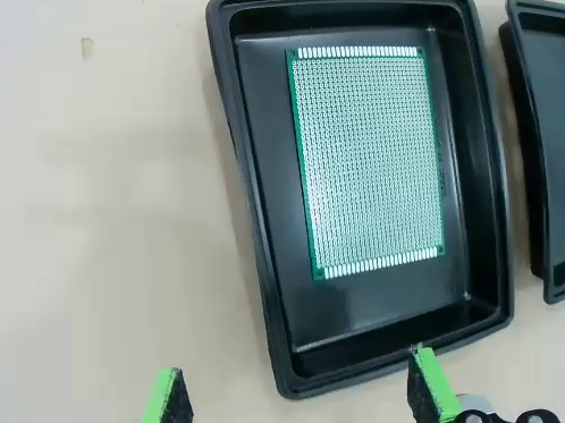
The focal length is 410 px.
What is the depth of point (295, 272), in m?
0.21
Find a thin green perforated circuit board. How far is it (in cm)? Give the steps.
Position in the image: (369, 157)
Edges: (356, 47), (382, 266)
Size in pixels = √((382 − 356)² + (266 − 47)²) = 221 px
Real size ≈ 11.9 cm
Depth = focal length × real size / size in pixels = 410 × 11.9 / 221 = 22.1 cm
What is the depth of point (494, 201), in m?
0.20
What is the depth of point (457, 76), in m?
0.20
